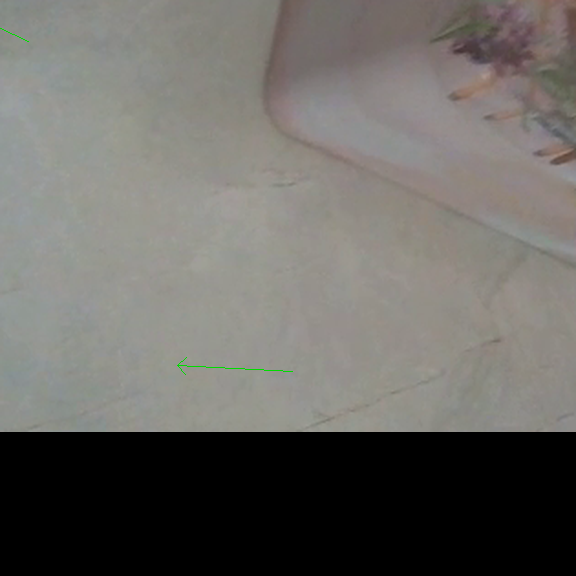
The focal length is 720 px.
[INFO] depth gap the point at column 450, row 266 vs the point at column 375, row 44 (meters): 0.096
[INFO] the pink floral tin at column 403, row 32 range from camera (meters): 0.178
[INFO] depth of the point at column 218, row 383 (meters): 0.216
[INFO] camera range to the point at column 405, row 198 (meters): 0.269
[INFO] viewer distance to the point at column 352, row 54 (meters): 0.196
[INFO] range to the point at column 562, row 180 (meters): 0.209
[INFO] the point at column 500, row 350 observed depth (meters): 0.299
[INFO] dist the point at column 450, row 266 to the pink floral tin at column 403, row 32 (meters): 0.128
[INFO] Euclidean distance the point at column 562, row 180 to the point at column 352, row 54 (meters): 0.074
